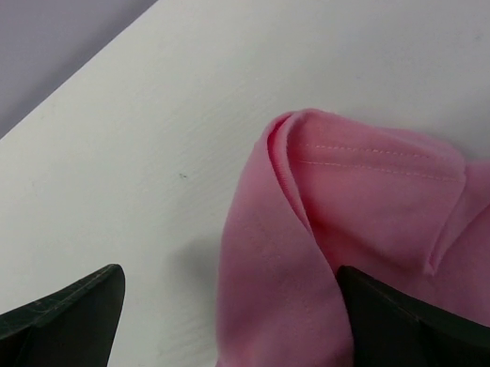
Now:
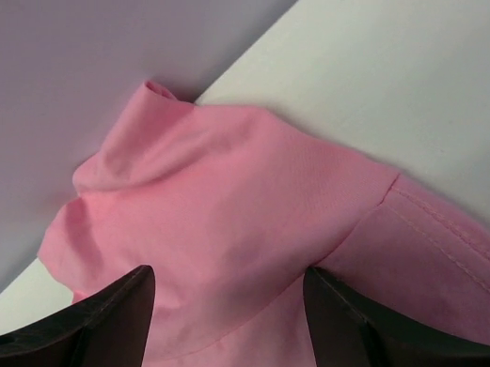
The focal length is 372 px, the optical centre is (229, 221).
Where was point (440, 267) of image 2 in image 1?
out of view
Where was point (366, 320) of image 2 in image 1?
on the gripper
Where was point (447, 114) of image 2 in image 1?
out of view
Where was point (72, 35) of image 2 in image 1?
out of view
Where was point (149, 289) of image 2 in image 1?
on the gripper
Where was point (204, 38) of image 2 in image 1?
out of view
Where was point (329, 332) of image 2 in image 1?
on the gripper
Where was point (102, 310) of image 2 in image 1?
on the gripper
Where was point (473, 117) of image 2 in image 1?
out of view
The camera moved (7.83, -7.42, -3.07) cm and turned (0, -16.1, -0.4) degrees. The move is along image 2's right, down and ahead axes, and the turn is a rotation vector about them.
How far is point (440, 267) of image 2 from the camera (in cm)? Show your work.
Same point in image 1: out of view, so can't triangulate
Depth ≈ 12.1 cm
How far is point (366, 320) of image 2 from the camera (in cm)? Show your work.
Same point in image 1: it moves with the camera, so can't triangulate
Depth ≈ 8.6 cm
